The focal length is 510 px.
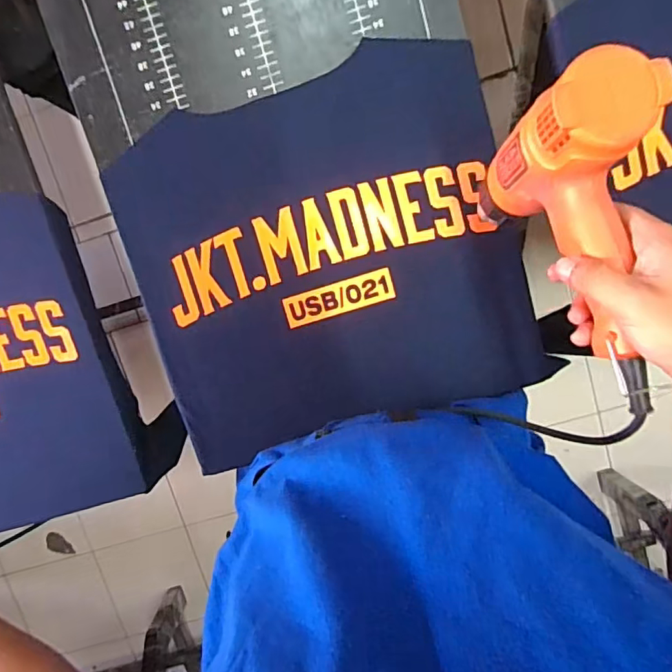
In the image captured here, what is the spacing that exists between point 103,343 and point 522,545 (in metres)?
0.492

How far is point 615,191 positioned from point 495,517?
1.357 feet

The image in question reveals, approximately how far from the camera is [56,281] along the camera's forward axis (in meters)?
0.559

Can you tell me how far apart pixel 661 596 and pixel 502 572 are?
7.4cm

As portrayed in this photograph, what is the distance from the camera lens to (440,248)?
566mm

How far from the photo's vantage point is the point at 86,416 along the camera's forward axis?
583 mm

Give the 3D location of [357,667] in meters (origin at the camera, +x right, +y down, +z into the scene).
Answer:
(0.010, 0.163, 0.243)

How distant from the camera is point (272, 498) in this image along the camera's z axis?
41.4 centimetres

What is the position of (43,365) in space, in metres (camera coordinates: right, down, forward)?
(-0.342, 0.034, 0.572)

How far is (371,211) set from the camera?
0.560 meters

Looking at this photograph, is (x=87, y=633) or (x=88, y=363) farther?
(x=87, y=633)

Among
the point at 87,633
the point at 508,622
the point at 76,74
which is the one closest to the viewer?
the point at 508,622

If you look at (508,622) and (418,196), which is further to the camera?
(418,196)

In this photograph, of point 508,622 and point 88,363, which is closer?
point 508,622

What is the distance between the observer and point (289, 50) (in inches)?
21.25

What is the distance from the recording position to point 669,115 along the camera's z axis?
564 millimetres

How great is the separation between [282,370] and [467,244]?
0.787 ft

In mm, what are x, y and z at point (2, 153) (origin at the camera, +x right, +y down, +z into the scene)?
(-365, -199, 548)

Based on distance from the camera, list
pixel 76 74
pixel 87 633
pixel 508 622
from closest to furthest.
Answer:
pixel 508 622
pixel 76 74
pixel 87 633

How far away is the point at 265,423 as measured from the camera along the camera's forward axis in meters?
0.575

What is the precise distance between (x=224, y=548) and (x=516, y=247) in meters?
0.424

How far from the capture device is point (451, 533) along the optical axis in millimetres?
310

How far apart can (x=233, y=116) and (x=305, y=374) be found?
28.3 cm
